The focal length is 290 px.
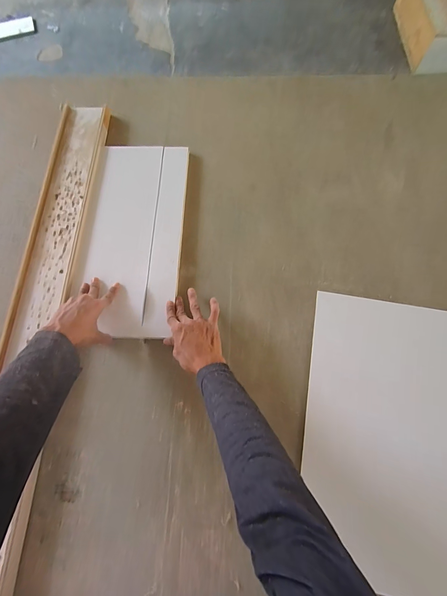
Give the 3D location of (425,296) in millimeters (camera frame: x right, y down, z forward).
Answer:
(424, -4, 612)

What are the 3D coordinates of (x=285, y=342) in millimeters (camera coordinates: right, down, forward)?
(125, 90, 587)

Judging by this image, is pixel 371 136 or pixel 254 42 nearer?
pixel 371 136

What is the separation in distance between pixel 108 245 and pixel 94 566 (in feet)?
1.91

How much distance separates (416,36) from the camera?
5.733 feet

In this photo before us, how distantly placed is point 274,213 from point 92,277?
0.43 m

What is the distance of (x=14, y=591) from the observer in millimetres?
449

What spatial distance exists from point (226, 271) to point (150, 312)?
0.18 metres

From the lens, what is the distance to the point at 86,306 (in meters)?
0.52

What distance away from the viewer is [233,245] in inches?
25.89

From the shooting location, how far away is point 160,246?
646mm

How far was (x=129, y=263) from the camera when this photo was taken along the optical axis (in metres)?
0.63

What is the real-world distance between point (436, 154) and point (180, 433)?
0.87 m

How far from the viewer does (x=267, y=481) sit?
1.027ft

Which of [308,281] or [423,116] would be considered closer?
[308,281]

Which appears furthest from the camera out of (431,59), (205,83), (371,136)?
(431,59)

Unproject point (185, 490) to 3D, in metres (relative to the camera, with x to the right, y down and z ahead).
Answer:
(-0.065, 0.335, 0.508)

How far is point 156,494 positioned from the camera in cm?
50.8

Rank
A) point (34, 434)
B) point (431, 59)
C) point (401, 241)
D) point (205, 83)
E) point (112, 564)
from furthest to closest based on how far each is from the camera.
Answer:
point (431, 59) → point (205, 83) → point (401, 241) → point (112, 564) → point (34, 434)

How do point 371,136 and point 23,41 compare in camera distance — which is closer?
point 371,136

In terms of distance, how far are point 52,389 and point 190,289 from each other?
0.988 feet

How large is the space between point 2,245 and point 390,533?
980 millimetres

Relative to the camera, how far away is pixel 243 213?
679 millimetres
